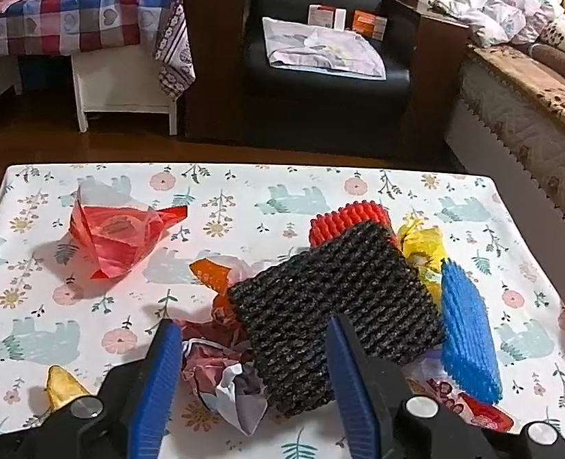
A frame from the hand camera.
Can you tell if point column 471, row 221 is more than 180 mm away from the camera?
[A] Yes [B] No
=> A
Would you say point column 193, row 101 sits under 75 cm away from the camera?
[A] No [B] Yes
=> A
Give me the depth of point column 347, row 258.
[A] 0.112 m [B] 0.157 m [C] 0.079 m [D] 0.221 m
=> D
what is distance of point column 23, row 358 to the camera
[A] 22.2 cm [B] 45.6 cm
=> A
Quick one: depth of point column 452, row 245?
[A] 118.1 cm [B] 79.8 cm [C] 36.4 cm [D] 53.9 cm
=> C
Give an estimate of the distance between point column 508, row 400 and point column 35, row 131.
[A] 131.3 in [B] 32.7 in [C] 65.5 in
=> C
